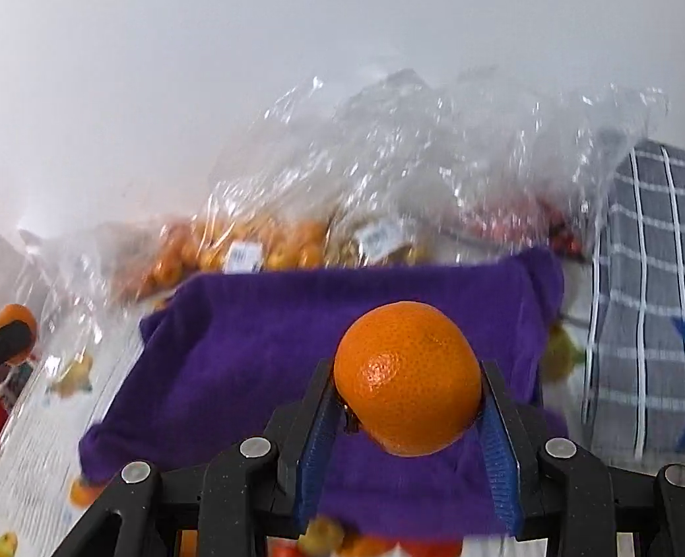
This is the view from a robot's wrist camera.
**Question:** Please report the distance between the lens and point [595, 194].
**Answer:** Estimated at 10.8 inches.

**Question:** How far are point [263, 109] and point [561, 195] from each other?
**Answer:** About 13.9 inches, straight-line.

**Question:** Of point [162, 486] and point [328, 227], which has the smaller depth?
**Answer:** Point [162, 486] is the nearer one.

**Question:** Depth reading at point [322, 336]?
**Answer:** Maybe 13.8 inches.

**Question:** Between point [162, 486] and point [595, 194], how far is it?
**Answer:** Estimated: 13.1 inches.

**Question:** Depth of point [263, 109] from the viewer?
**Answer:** 18.2 inches or so.

